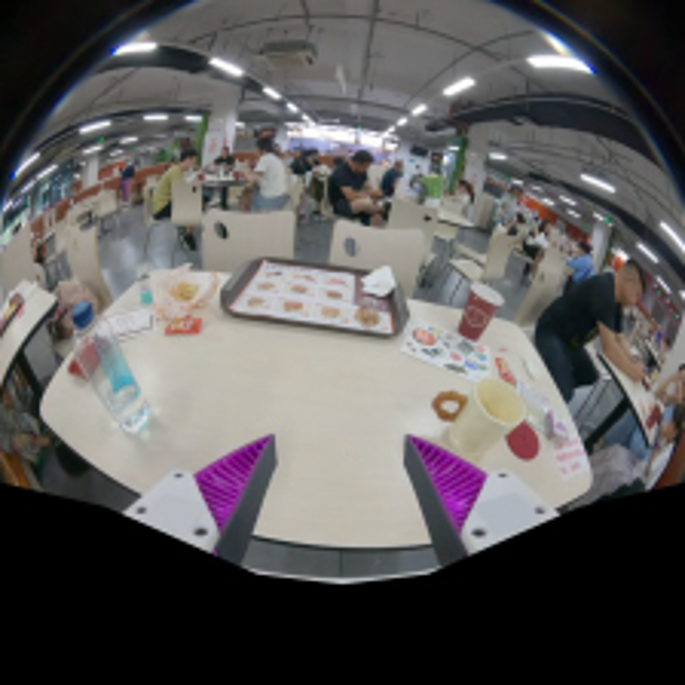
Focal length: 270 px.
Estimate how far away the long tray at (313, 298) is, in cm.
62.5
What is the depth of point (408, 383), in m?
0.47
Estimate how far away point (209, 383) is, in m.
0.39
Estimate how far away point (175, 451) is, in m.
0.29
